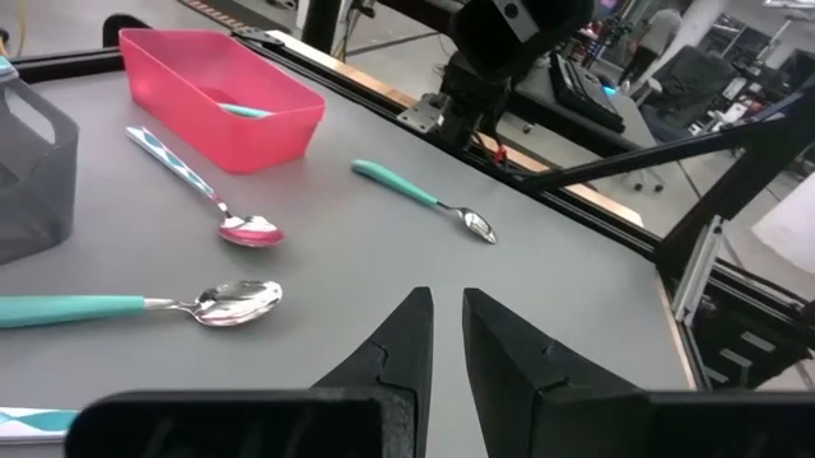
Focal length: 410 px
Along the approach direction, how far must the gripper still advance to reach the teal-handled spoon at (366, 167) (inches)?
15.3 inches.
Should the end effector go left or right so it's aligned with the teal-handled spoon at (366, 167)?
Left.
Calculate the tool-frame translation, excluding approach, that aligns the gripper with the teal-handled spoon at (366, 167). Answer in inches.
Left 2.6 inches and down 1.5 inches.
